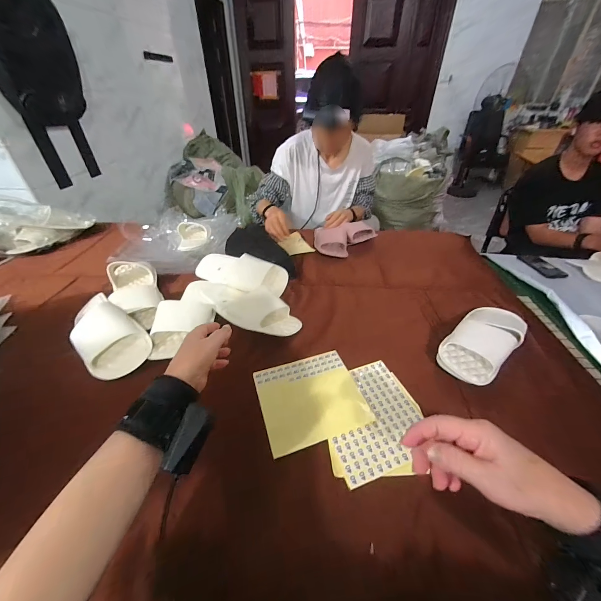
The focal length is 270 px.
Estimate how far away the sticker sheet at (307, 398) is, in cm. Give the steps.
Opposite edges: (269, 446), (374, 415)
Real size across the line of sight ≈ 18.9 cm
Apparent size = √((374 − 269)² + (446 − 415)²) = 109 px
Depth = focal length × real size ÷ apparent size = 270 × 18.9 ÷ 109 = 46.8 cm
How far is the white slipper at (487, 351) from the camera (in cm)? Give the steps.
Opposite edges: (510, 311), (457, 379)
Real size across the line of sight ≈ 16.8 cm
Apparent size = √((510 − 457)² + (379 − 311)²) = 86 px
Depth = focal length × real size ÷ apparent size = 270 × 16.8 ÷ 86 = 52.7 cm
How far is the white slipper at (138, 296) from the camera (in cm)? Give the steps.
Opposite edges: (146, 263), (146, 330)
Real size across the line of sight ≈ 16.7 cm
Apparent size = 330 − 263 = 67 px
Depth = focal length × real size ÷ apparent size = 270 × 16.7 ÷ 67 = 67.3 cm
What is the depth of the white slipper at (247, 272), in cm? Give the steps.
Opposite edges: (199, 261), (287, 285)
Real size across the line of sight ≈ 23.8 cm
Apparent size = √((287 − 199)² + (285 − 261)²) = 91 px
Depth = focal length × real size ÷ apparent size = 270 × 23.8 ÷ 91 = 70.6 cm
